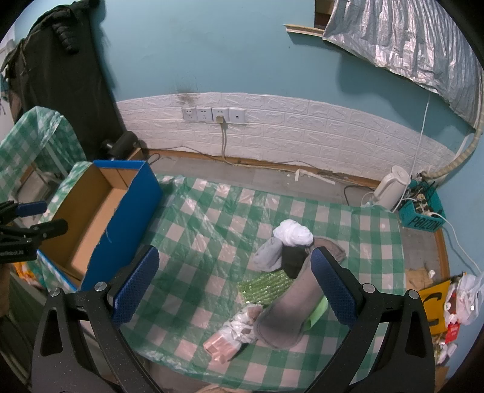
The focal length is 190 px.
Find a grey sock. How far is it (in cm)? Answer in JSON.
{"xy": [267, 255], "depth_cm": 31.6}
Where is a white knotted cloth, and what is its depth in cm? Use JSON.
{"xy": [295, 234], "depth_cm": 30.7}
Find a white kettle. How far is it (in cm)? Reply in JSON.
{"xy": [390, 187], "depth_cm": 63.3}
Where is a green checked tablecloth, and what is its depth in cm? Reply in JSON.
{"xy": [211, 218], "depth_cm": 40.7}
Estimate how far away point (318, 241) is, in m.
0.295
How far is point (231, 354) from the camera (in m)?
0.208
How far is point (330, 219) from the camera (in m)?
0.378
